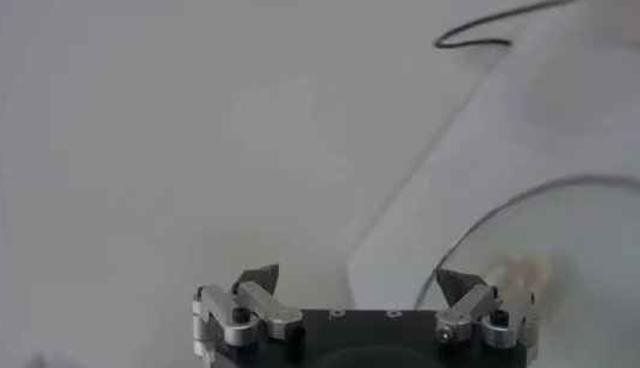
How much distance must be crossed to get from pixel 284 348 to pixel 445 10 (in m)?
0.614

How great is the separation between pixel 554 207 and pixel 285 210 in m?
0.435

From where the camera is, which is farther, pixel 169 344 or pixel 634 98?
pixel 169 344

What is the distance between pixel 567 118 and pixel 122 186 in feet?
2.085

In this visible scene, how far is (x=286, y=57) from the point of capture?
0.616m

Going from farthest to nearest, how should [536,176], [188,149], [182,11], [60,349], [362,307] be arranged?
[60,349], [188,149], [182,11], [362,307], [536,176]

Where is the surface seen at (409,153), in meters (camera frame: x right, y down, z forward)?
(0.154, -0.053, 0.665)

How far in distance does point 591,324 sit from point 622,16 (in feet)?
0.922

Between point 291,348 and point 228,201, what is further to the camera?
point 228,201

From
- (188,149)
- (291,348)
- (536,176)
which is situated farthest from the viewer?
(188,149)

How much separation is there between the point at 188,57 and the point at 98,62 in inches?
5.23

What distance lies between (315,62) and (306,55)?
17 millimetres

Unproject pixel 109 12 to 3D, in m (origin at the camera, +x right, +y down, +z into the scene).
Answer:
(-0.309, -0.251, 0.583)

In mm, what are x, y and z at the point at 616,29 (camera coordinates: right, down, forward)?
(302, -158, 380)

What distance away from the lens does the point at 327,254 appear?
700mm

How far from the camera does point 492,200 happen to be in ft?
1.376

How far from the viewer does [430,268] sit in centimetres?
44.4

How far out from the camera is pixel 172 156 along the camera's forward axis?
0.642 meters

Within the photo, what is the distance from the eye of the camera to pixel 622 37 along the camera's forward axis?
0.389 meters

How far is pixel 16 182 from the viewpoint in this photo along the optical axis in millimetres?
630

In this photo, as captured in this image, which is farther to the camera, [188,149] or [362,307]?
[188,149]

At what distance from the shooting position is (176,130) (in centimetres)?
63.2

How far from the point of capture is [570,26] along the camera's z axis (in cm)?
49.9
